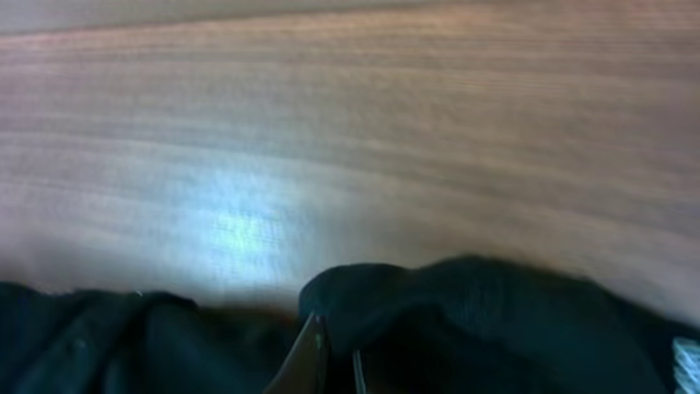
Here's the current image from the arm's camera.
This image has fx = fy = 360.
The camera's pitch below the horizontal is 70°.
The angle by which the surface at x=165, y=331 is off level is 9°.
